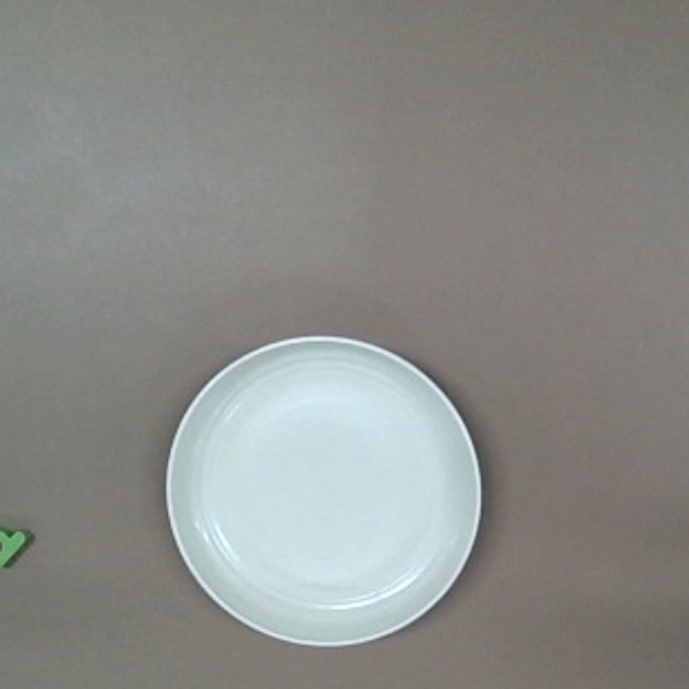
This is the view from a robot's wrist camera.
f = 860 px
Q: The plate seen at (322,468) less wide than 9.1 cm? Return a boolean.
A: False
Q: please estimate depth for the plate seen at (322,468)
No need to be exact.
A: Somewhere near 0.56 m.
